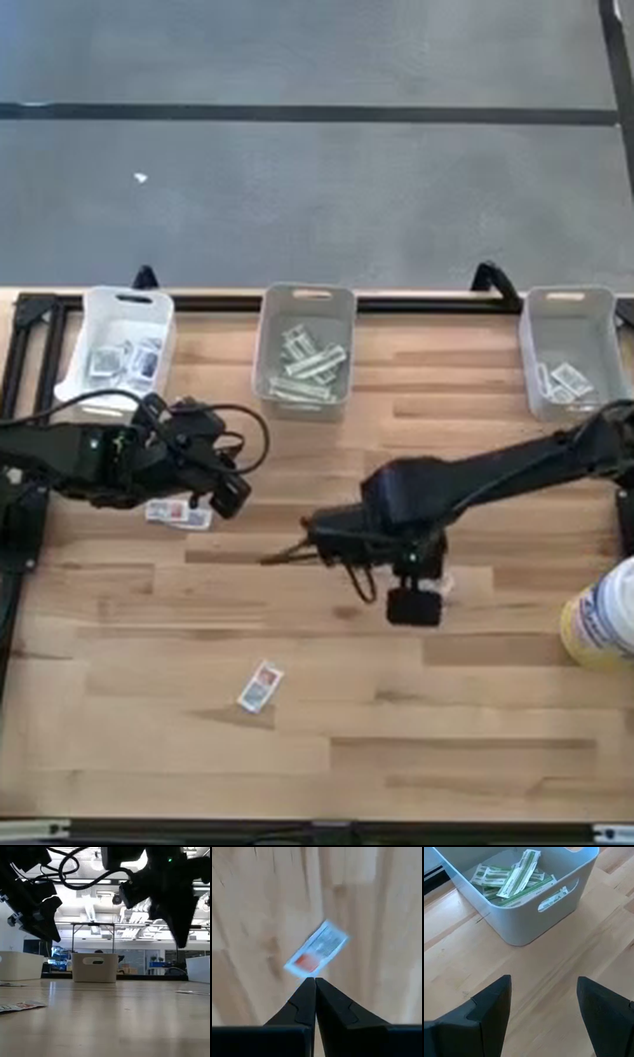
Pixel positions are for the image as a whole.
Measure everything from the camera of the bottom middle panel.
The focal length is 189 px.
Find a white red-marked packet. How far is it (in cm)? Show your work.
Pixel: (317, 956)
Edge pixels: (295, 975), (338, 928)
Apparent size = sqrt((338 - 295)**2 + (975 - 928)**2) = 64 px
Real size ~ 6.5 cm
Depth = focal length * real size / apparent size = 189 * 6.5 / 64 = 19.2 cm
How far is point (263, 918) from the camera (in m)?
0.164
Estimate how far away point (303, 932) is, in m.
0.172
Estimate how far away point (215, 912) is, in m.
0.160
